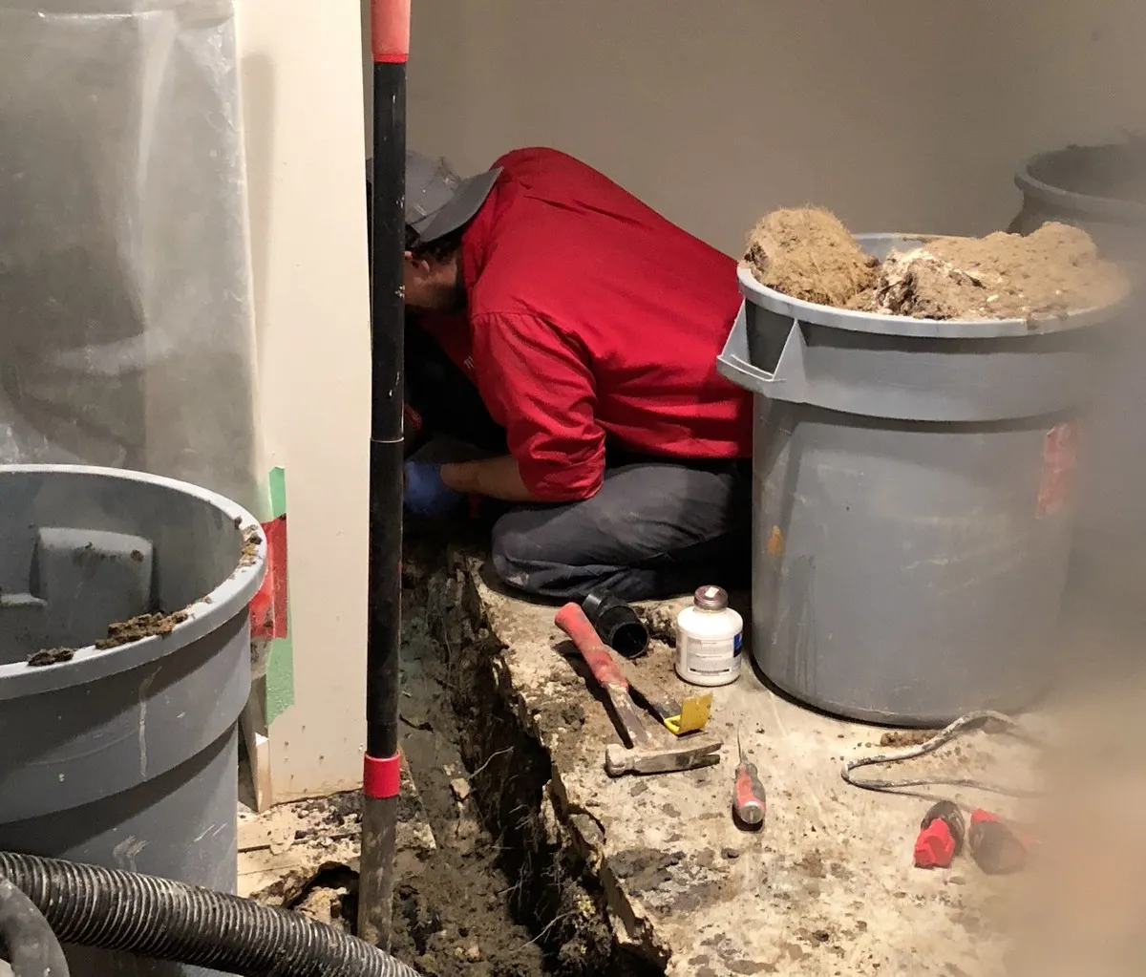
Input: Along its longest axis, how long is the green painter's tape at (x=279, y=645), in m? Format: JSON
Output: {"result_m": 0.34}
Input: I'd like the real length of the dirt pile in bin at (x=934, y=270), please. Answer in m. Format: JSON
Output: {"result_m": 0.51}
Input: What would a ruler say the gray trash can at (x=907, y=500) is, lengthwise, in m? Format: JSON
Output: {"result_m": 0.67}
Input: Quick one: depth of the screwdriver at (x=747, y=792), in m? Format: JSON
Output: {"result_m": 2.27}
